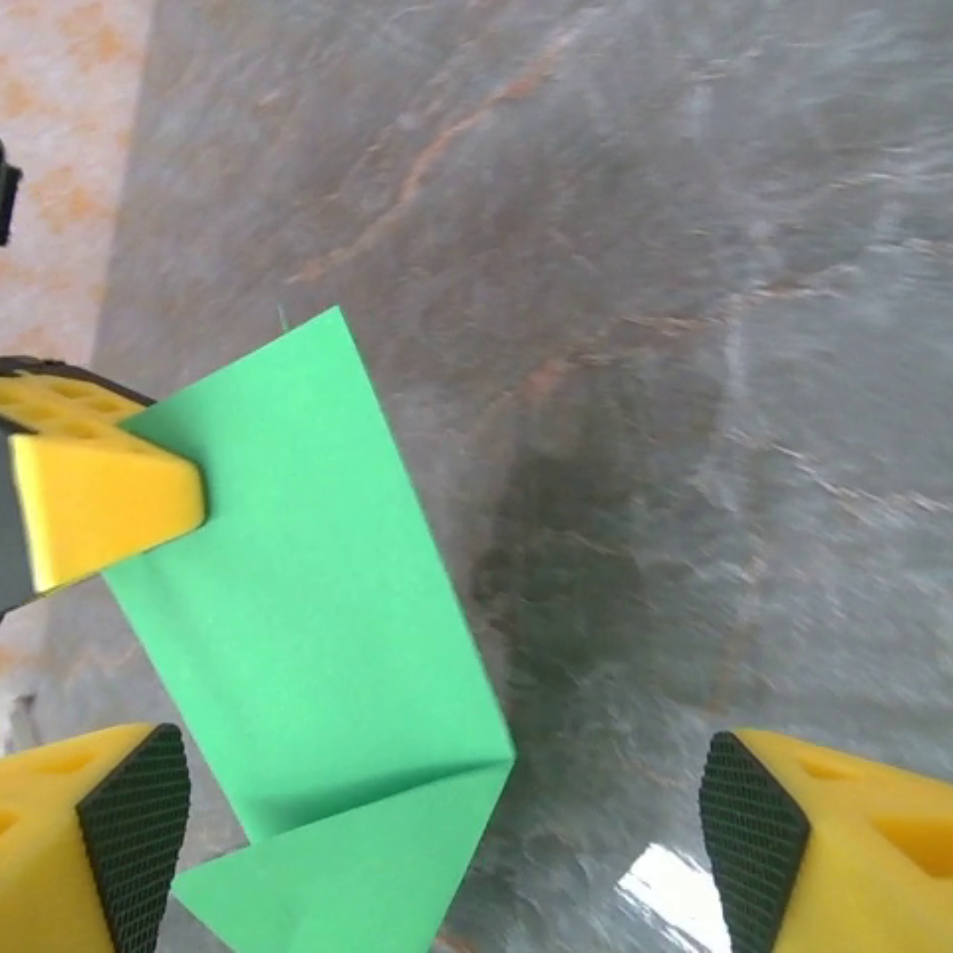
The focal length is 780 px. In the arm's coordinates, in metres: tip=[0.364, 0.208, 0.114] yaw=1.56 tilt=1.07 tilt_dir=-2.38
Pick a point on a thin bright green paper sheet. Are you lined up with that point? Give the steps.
Thin bright green paper sheet: at (300, 626)
Where the gripper would land if it went straight down: (833, 717)
Gap right in the image ≈ -0.082 m
Gap up in the image ≈ 0.018 m
Image right, in the arm's axes = (cos(yaw), sin(yaw)) = (cos(1.56), sin(1.56)) = (0.011, 1.000)
Image up, in the arm's axes = (-sin(yaw), cos(yaw)) = (-1.000, 0.011)
Move = gap right × image right + gap up × image up = -0.082 × (0.011, 1.000) + 0.018 × (-1.000, 0.011) = (-0.019, -0.082) m
Goal = tip + move = (0.364, 0.208) + (-0.019, -0.082) = (0.345, 0.126) m
Distance to move = √((-0.019)² + (-0.082)²) = 0.084 m
Lined up (within 0.02 m)? 0.084 ≥ 0.02, so no
